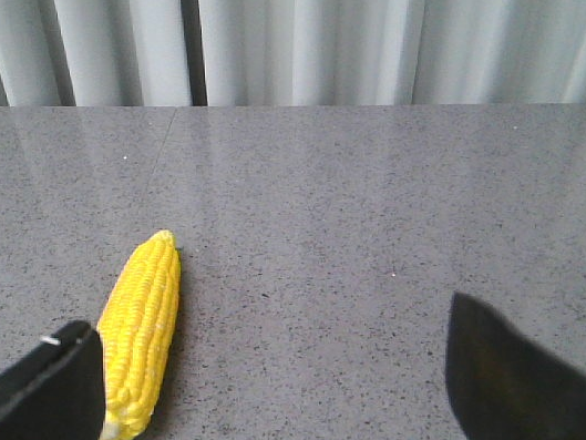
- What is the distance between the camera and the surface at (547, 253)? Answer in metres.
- approx. 0.475 m
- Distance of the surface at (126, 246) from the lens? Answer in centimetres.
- approx. 47.1 cm
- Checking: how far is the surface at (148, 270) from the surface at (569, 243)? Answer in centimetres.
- approx. 35.6 cm
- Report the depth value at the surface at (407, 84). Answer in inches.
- approx. 28.2 in
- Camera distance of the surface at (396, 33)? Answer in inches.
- approx. 26.4 in
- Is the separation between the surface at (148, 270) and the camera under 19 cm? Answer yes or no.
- no
